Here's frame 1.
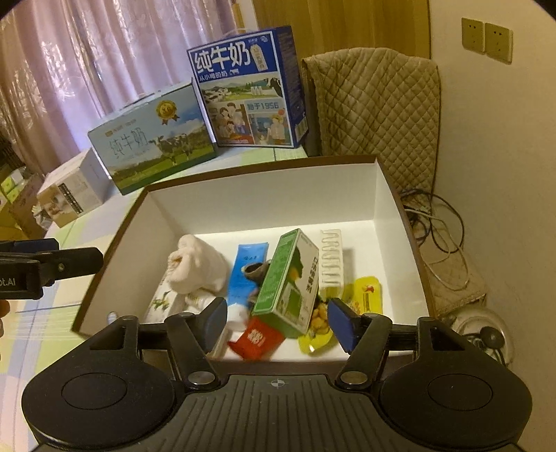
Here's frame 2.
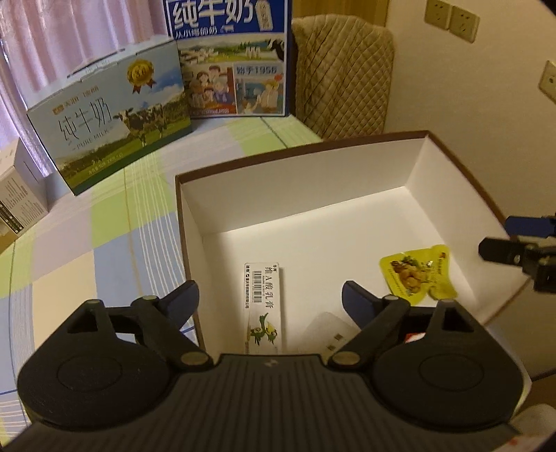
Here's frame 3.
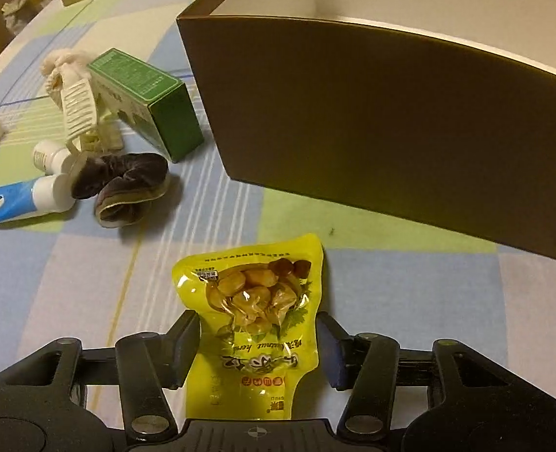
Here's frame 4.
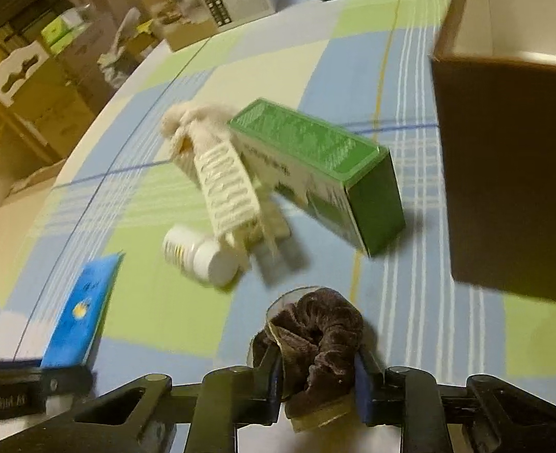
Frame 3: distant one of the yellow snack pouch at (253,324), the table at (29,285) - The table.
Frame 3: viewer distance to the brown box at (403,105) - 0.14 metres.
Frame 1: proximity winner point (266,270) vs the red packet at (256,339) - The red packet at (256,339).
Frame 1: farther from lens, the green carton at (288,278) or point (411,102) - Point (411,102).
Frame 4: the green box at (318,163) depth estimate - 0.18 metres.
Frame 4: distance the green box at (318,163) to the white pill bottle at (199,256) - 0.09 metres.
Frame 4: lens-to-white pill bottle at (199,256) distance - 0.21 metres.
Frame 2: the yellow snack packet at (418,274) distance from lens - 0.28 metres.
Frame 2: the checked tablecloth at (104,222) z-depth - 0.36 metres.
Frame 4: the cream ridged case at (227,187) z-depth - 0.21 metres.
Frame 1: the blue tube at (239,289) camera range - 0.32 metres.
